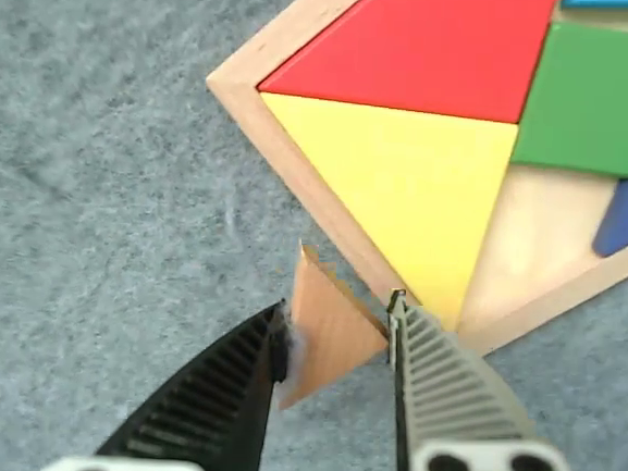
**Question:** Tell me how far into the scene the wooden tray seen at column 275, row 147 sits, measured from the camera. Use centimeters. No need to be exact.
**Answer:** Approx. 13 centimeters.

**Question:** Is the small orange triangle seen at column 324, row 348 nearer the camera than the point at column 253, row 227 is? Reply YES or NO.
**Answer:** YES.

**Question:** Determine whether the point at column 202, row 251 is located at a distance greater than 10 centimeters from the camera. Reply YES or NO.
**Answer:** YES.

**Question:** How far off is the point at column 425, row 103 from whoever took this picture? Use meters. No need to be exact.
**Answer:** Approx. 0.12 meters.

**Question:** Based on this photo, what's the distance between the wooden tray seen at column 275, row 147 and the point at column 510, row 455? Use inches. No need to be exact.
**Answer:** Approx. 4 inches.

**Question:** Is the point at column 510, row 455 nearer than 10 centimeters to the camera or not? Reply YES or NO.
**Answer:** YES.

